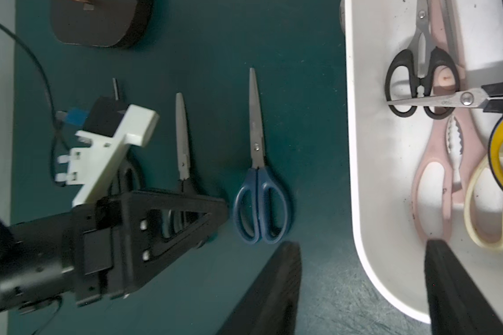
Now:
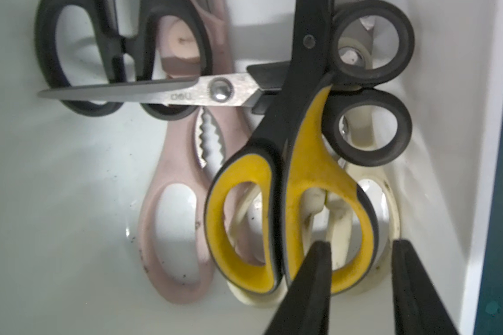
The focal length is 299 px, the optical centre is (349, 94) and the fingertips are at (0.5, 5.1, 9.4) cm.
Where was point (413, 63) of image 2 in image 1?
out of view
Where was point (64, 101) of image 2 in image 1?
[391, 106]
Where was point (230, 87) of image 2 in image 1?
[472, 97]
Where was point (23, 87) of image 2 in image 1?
[375, 102]
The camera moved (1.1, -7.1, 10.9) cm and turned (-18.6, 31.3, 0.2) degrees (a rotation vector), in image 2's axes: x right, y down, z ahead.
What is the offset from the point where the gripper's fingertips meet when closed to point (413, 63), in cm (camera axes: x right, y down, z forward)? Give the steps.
In image 1: out of view, so can't triangulate
Depth by eye ≈ 13.4 cm
Right of the camera = (x - centre x) · depth / focal length = (413 - 349) · 13.4 / 299 = 2.9 cm
Down from the camera = (y - centre y) · depth / focal length = (63 - 94) · 13.4 / 299 = -1.4 cm
From the fingertips = (right, down, depth) - fingertips = (2.9, -1.4, 13.4) - (0.5, 5.1, 9.4) = (2.4, -6.5, 4.0) cm
Between the fingers? no
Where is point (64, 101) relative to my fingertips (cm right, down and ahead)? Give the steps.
In image 1: (391, 106)
Lens distortion: small
Corrected for the turn = (391, 106) rotated by (18.6, -31.3, -0.2) degrees = (216, 1)
Parallax in x = 216 - 64 = 152 px
Pixels from centre = 216 - 349 = -133 px
Depth = (focal length · move right - pixels from centre · move ahead) / parallax = (299 · 1.1 - (-133) · 10.9) / 152 = (328.9 - (-1449.7)) / 152 = 1778.6 / 152 = 11.7 cm
Right of the camera = (x - centre x) · depth / focal length = (64 - 349) · 11.7 / 299 = -11.2 cm
Down from the camera = (y - centre y) · depth / focal length = (101 - 94) · 11.7 / 299 = 0.3 cm
From the fingertips = (right, down, depth) - fingertips = (-11.2, 0.3, 11.7) - (0.5, 5.1, 9.4) = (-11.7, -4.8, 2.3) cm
Between the fingers? no
